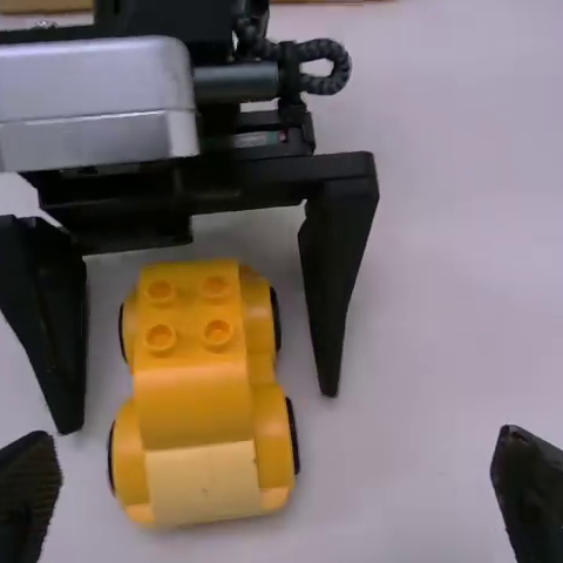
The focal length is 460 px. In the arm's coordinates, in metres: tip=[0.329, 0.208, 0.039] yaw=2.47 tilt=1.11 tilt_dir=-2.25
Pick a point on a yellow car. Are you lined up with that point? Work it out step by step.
Yellow car: at (194, 400)
Spot straight below the gripper: (273, 513)
Error right in the picture: about -0.021 m
Error up in the picture: about 0.024 m
Picture right, in the arm's axes = (cos(yaw), sin(yaw)) = (cos(2.47), sin(2.47)) = (-0.783, 0.622)
Picture up, in the arm's axes = (-sin(yaw), cos(yaw)) = (-0.622, -0.783)
Move = error right * picture right + error up * picture up = -0.021 * (-0.783, 0.622) + 0.024 * (-0.622, -0.783) = (0.002, -0.032) m
Goal = tip + move = (0.329, 0.208) + (0.002, -0.032) = (0.331, 0.176) m
Length of the move = sqrt(0.002^2 + (-0.032)^2) = 0.032 m
Lined up (within 0.02 m)? 0.032 >= 0.02, so no
